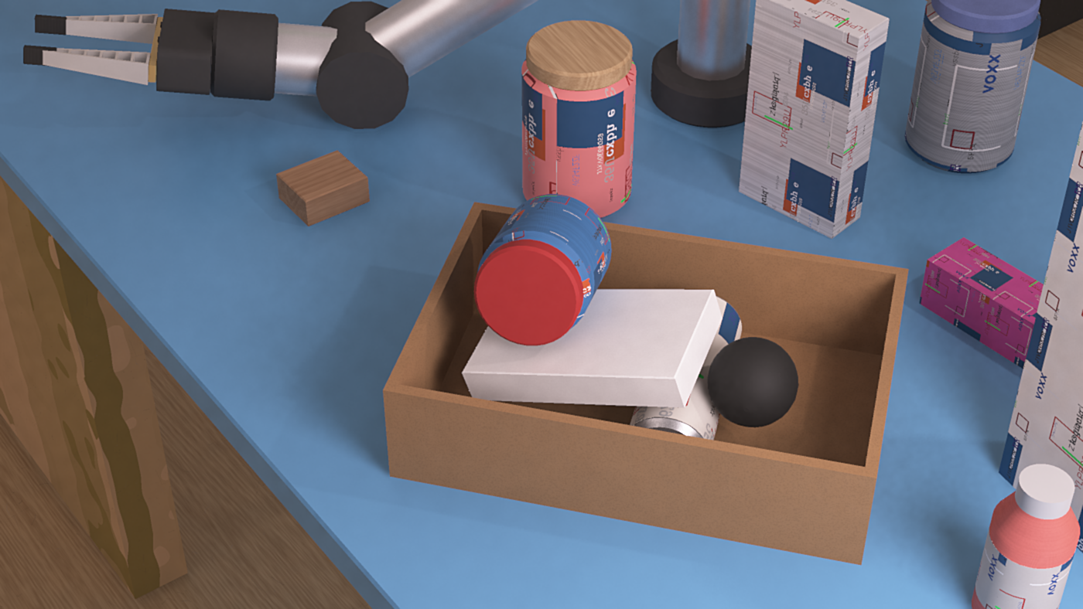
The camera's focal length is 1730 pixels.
(1) Distance from the box located at 606,353 to the jar located at 542,270?
Options: 66 mm | 34 mm
Solution: 66 mm
(2) What is the distance between the camera and the bottle located at 1029,543?
Options: 953 mm | 452 mm
Solution: 953 mm
(3) what depth is the jar located at 542,270 at
Options: 1531 mm | 2201 mm | 741 mm | 1065 mm
Solution: 1065 mm
(4) Which is further into the scene, the box located at 606,353 or the spot at 15,508?
Options: the box located at 606,353 | the spot at 15,508
Solution: the spot at 15,508
(5) Find the distance between the spot at 752,237 and the camera.
Options: 1295 mm | 892 mm | 614 mm
Solution: 1295 mm
(6) Checking: how far is the spot at 919,5 from my camera right now?
Options: 999 mm | 1559 mm
Solution: 1559 mm
